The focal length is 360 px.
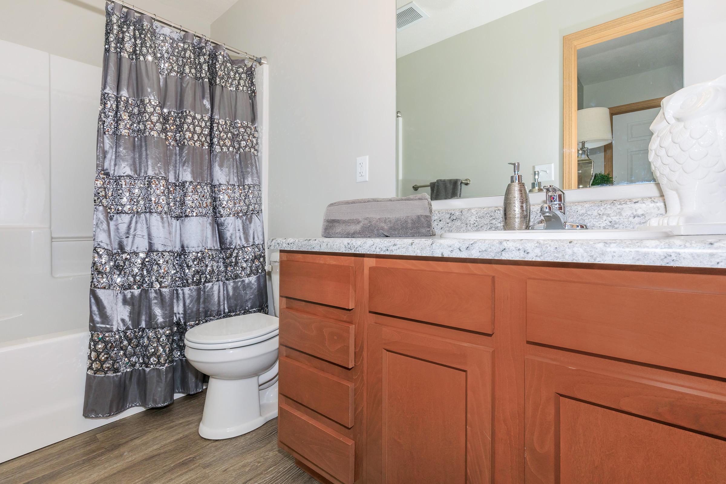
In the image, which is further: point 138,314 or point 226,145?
point 226,145

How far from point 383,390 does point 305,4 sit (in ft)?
6.74

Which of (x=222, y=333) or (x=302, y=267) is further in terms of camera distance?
(x=222, y=333)

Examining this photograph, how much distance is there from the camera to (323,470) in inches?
42.9

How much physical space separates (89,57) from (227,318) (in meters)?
1.94

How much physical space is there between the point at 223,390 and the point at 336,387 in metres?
0.78

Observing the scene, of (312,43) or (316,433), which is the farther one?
(312,43)

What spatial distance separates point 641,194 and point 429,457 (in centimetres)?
92

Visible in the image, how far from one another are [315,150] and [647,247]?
1632mm

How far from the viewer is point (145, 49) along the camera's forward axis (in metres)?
1.73

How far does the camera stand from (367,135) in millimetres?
1681

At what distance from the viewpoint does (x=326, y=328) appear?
3.43 feet

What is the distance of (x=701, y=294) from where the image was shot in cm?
51

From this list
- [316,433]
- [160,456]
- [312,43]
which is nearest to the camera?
[316,433]

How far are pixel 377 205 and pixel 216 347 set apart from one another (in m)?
0.87

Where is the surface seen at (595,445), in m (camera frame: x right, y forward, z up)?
(0.39, 0.59, -0.34)

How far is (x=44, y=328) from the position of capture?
2039 millimetres

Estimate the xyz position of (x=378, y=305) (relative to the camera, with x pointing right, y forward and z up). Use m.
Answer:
(0.04, 0.92, -0.16)

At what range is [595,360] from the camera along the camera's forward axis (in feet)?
1.95

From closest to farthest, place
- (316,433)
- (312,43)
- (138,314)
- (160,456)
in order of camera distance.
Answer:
(316,433)
(160,456)
(138,314)
(312,43)

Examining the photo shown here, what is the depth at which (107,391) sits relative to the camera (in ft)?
5.09

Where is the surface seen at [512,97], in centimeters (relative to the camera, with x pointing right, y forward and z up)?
(53, 127, 52)

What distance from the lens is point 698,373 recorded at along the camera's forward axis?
0.51 meters
